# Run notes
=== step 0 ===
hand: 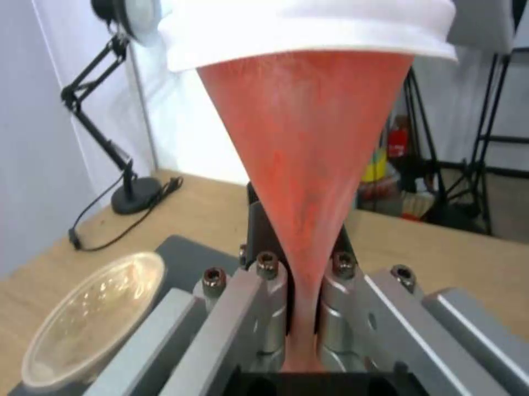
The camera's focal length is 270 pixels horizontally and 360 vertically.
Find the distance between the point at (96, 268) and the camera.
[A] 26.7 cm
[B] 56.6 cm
B

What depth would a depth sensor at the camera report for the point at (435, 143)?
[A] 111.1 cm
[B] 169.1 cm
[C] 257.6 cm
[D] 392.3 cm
C

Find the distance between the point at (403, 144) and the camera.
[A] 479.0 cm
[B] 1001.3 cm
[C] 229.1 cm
C

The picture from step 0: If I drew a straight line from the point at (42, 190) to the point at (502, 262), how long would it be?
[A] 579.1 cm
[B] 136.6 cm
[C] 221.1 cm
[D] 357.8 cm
B

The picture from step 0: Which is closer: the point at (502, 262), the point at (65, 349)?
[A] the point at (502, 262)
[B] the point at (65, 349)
B

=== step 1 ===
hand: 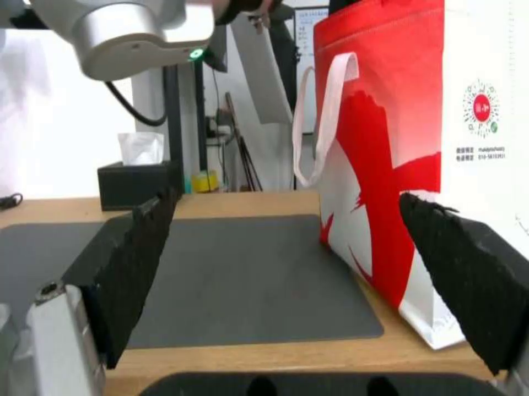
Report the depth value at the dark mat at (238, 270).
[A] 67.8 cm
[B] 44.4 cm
B

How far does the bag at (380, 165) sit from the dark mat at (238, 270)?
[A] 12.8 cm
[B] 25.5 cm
B

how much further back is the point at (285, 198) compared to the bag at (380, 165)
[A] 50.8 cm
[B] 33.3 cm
A

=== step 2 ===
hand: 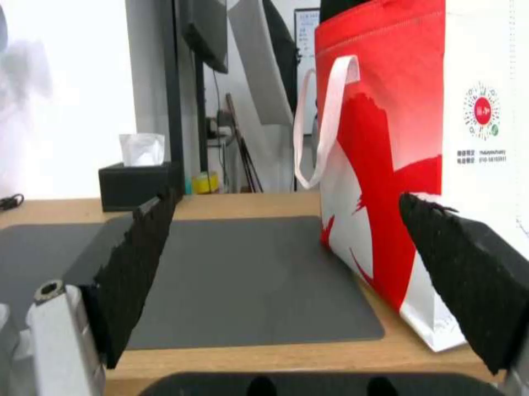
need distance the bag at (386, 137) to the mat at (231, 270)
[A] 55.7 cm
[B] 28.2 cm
B

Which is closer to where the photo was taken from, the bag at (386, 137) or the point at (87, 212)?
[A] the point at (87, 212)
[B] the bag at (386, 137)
B

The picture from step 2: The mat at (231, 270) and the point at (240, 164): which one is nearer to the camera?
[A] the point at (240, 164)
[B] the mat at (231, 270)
B

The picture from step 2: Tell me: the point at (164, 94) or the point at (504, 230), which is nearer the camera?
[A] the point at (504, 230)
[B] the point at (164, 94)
A

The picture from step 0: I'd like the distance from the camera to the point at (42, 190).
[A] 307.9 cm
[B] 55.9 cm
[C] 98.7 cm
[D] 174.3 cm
C

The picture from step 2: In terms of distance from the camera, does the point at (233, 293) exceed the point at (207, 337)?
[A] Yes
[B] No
A

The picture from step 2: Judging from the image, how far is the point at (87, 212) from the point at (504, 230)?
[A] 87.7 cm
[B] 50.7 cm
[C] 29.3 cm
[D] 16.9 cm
A

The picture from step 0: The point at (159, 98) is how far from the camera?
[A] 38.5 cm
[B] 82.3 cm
B

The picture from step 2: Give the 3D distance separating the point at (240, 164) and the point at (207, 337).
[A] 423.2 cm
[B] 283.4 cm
B

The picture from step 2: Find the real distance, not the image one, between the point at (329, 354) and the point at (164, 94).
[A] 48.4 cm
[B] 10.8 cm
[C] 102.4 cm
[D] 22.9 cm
C

